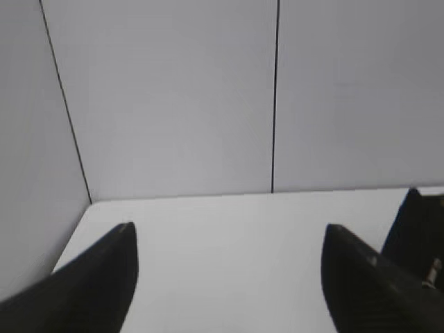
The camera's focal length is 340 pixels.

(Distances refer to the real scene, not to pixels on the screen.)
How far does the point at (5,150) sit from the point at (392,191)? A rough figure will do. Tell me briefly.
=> Somewhere around 67 cm.
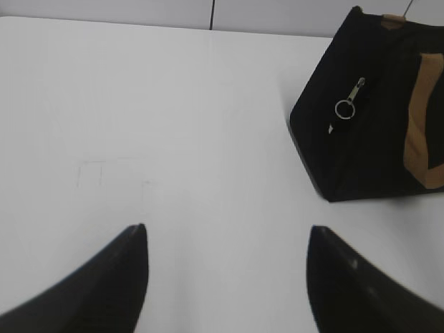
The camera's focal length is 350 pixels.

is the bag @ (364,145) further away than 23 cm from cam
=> Yes.
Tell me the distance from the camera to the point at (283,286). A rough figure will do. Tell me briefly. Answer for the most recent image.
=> Approximately 34 cm.
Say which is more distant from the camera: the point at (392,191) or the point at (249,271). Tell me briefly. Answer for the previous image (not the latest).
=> It would be the point at (392,191).
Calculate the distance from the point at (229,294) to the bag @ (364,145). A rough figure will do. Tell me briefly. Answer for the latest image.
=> That's roughly 20 cm.
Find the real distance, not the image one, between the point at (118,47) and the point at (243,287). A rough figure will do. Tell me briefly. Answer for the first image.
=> approx 43 cm
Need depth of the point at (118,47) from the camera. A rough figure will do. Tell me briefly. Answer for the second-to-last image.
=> The camera is 57 cm from the point at (118,47).
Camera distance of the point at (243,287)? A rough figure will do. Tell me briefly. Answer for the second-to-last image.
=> 50 cm.
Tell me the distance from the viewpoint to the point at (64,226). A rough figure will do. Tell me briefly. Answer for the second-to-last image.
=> Its depth is about 60 cm.
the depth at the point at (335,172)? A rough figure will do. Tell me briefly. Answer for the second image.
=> That's 39 cm.
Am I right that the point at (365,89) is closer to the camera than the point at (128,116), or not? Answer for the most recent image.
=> Yes.
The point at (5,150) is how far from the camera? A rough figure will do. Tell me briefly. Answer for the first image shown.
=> Depth: 45 cm.
